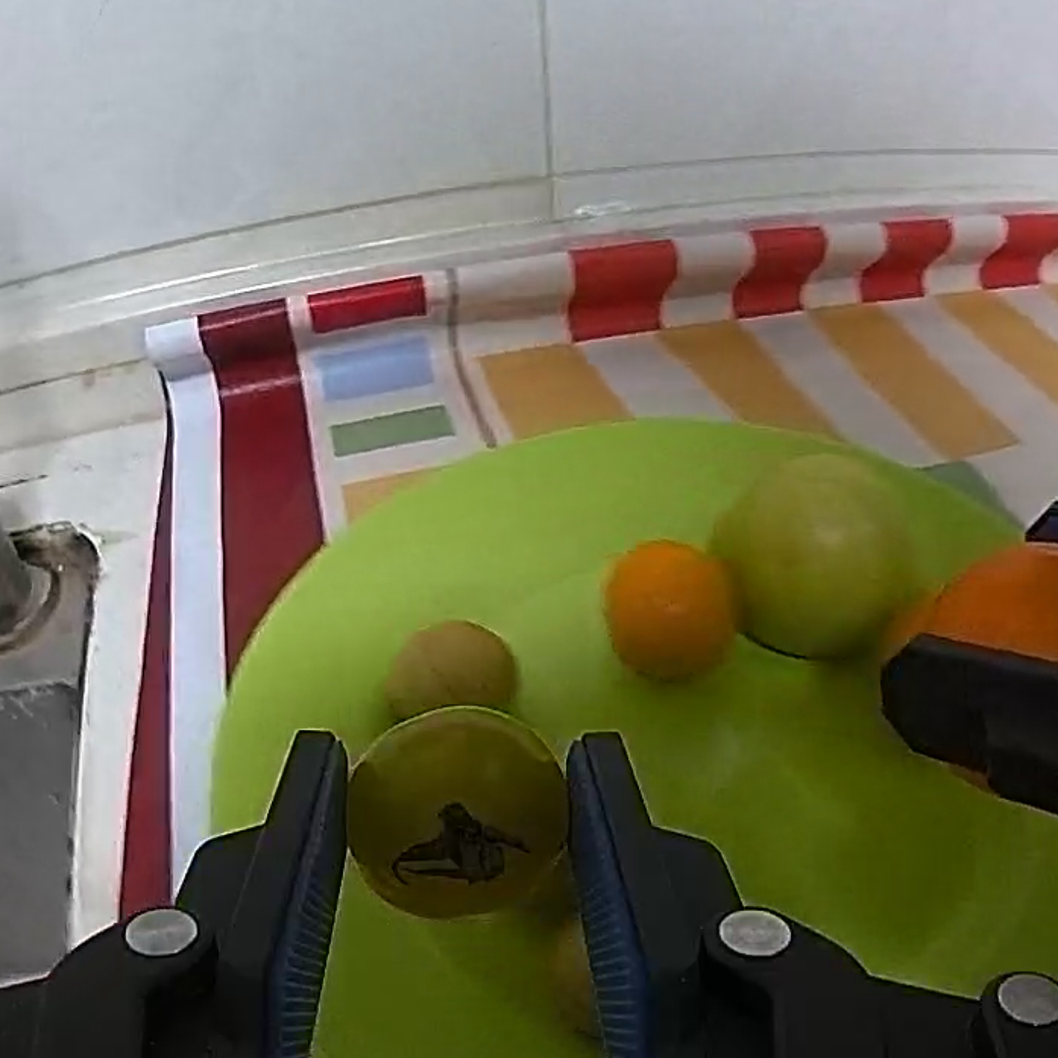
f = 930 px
<question>The orange near 673,595 — how wide is it in reality in millimetres?</question>
<answer>31 mm</answer>
<question>For this image, determine the depth of the yellow-green fruit near 453,802. In millimetres, please.</question>
<answer>111 mm</answer>
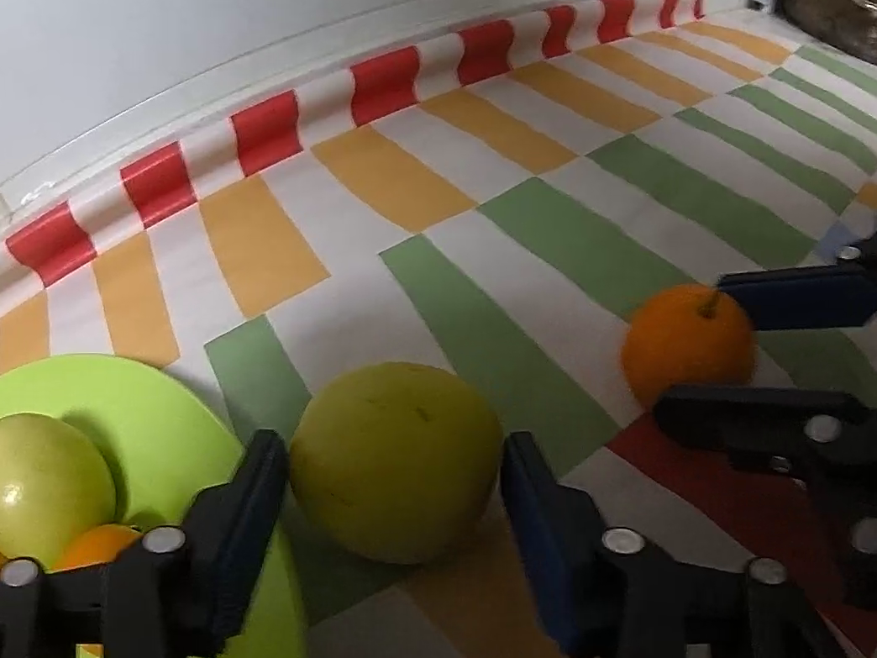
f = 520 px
<question>The large yellow-green fruit near 396,451 — how wide is it in reality in millimetres?</question>
<answer>44 mm</answer>
<question>For this image, determine the depth of the large yellow-green fruit near 396,451. In millimetres, please.</question>
<answer>100 mm</answer>
